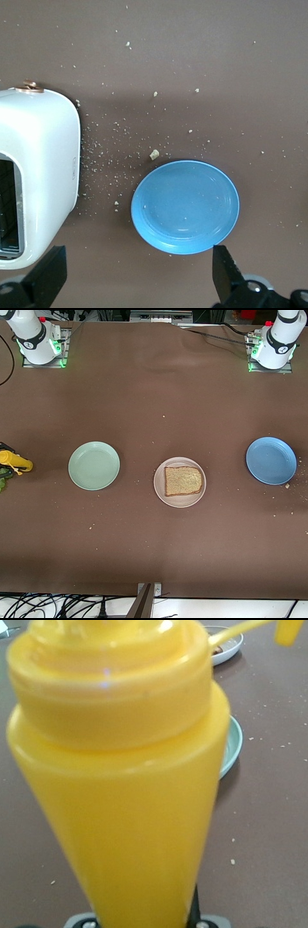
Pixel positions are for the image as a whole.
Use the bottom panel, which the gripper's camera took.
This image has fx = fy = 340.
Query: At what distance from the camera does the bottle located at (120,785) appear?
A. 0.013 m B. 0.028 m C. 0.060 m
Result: C
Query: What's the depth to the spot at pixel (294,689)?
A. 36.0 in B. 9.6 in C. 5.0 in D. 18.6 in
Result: D
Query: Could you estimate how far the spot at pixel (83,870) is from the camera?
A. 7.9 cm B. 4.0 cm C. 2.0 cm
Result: A
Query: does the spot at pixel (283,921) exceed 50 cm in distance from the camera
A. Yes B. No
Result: B
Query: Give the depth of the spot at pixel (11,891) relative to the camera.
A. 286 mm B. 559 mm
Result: A
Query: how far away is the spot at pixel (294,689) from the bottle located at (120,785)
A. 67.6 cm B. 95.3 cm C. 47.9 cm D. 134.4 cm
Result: C
